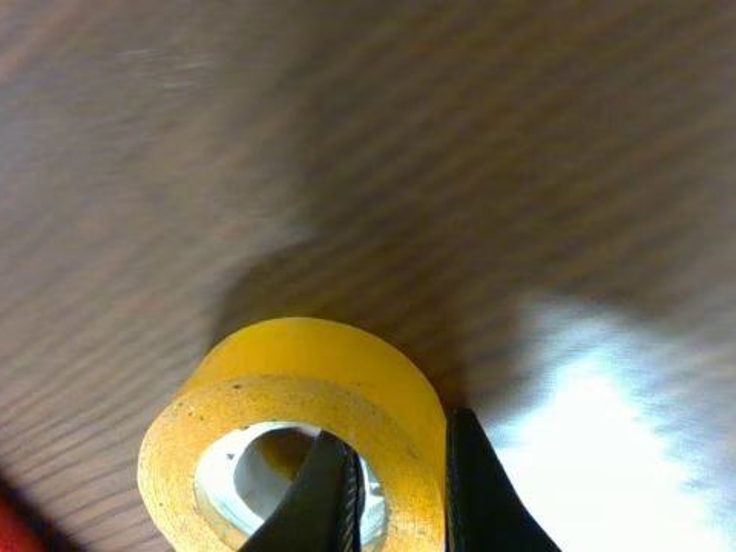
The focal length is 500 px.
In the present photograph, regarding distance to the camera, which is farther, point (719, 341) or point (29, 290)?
point (29, 290)

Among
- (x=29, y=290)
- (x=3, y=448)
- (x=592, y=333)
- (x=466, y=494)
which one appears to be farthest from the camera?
(x=3, y=448)

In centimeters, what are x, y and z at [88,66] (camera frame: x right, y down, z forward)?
(-4.9, -3.7, 9.1)

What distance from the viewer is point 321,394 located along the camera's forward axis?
76 millimetres

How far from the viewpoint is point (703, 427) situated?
0.276ft

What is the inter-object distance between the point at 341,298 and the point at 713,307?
6.4cm

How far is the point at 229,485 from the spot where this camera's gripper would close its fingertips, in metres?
0.034

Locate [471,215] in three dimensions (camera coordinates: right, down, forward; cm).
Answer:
(1.7, -1.0, 8.2)

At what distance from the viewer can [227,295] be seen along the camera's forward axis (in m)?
0.099

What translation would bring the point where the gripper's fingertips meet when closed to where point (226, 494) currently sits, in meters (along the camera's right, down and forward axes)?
(-0.034, 0.007, 0.001)

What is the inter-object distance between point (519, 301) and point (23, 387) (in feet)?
0.380

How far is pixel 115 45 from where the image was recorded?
0.288 feet

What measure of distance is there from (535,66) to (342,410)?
0.059 m

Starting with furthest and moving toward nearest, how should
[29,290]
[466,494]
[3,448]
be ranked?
1. [3,448]
2. [29,290]
3. [466,494]

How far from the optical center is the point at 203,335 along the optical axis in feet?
0.343

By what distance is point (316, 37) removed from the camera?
7.9 centimetres

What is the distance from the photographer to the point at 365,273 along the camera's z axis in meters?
0.090

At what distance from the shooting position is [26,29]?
0.091m

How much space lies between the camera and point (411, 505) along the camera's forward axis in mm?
64

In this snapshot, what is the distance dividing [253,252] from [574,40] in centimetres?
6.4

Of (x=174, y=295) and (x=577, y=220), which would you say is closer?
(x=577, y=220)

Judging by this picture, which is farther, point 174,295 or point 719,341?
point 174,295

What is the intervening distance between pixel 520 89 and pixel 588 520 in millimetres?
84

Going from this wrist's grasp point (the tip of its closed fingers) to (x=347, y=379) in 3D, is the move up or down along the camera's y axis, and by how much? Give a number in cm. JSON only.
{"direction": "up", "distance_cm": 1.8}

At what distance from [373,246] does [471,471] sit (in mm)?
41

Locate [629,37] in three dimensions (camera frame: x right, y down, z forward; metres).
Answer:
(0.037, -0.034, 0.068)

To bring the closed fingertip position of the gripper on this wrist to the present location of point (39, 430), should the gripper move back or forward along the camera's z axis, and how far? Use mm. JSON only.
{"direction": "forward", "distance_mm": 32}
